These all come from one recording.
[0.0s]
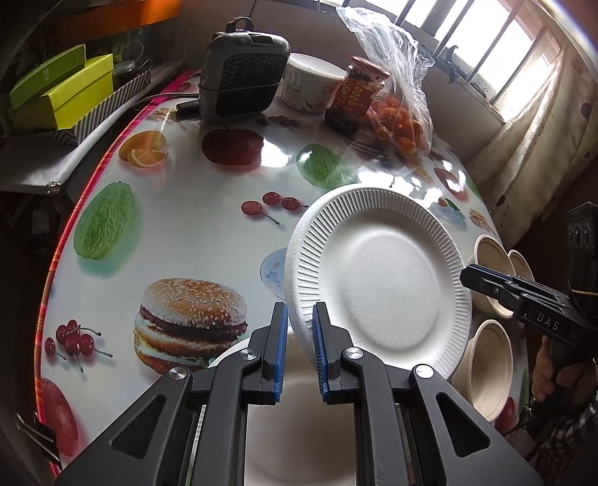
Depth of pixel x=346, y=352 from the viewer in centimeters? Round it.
8 cm
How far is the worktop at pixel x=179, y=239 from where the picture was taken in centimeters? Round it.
19 cm
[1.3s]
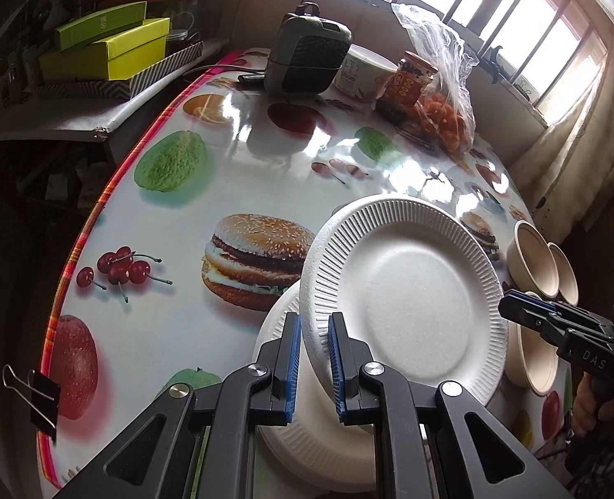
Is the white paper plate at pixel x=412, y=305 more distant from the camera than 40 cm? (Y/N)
N
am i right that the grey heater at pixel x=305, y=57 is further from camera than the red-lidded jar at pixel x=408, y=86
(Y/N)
N
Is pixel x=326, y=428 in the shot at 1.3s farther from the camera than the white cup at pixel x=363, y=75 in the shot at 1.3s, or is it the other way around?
The white cup at pixel x=363, y=75 in the shot at 1.3s
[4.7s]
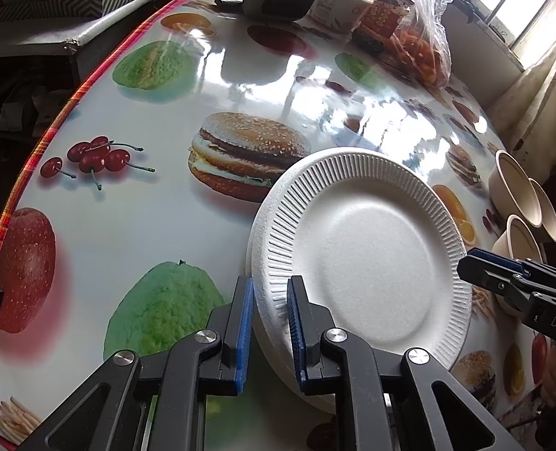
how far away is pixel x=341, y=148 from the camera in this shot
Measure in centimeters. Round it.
18 cm
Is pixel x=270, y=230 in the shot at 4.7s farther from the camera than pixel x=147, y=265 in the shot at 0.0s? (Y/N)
N
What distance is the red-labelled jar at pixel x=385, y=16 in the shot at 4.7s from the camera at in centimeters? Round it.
32 cm
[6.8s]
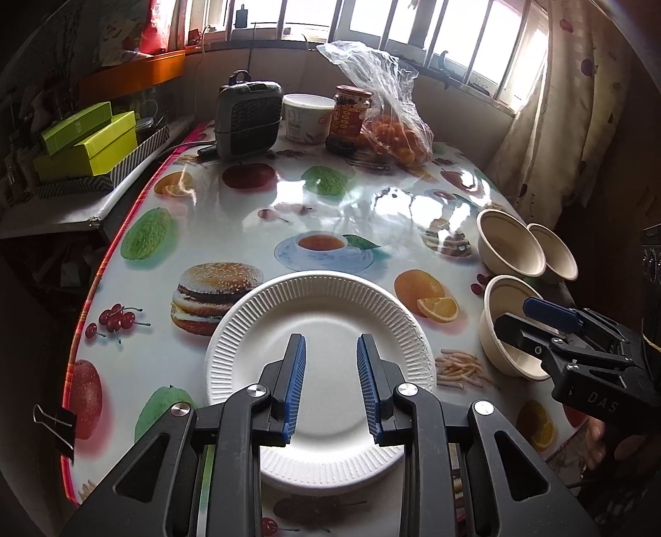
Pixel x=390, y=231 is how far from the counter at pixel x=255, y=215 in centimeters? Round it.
17 cm
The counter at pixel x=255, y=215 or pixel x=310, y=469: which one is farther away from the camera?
The counter at pixel x=255, y=215
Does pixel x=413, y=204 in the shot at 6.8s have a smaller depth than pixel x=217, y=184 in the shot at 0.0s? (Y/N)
N
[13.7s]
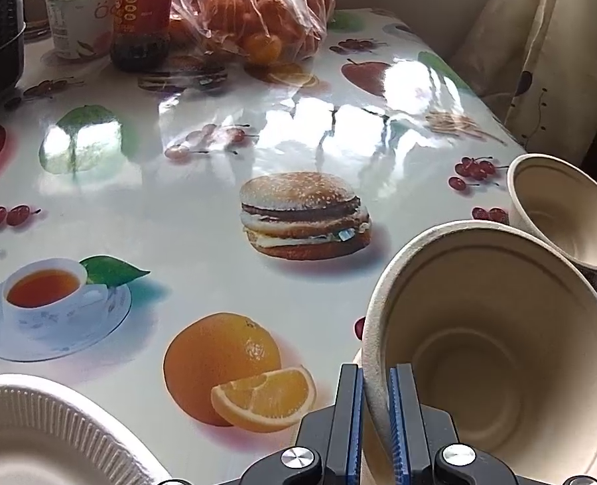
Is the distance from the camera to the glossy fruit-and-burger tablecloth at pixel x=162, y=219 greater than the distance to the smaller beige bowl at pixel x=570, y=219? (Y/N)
N
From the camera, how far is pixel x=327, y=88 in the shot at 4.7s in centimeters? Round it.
27 cm
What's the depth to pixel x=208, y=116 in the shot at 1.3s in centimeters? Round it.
26 cm
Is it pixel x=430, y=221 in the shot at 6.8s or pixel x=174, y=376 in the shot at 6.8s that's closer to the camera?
Pixel x=174, y=376 in the shot at 6.8s
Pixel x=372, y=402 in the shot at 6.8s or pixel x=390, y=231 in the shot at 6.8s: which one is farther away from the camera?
Pixel x=390, y=231 in the shot at 6.8s
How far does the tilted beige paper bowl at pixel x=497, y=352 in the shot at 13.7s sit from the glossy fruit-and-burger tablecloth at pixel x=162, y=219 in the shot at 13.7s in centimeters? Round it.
22 cm
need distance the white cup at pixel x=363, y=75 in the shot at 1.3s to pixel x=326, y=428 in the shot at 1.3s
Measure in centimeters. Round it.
48 cm
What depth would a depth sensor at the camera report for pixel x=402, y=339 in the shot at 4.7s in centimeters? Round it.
15 cm
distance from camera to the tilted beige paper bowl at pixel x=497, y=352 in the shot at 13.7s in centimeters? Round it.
18 cm
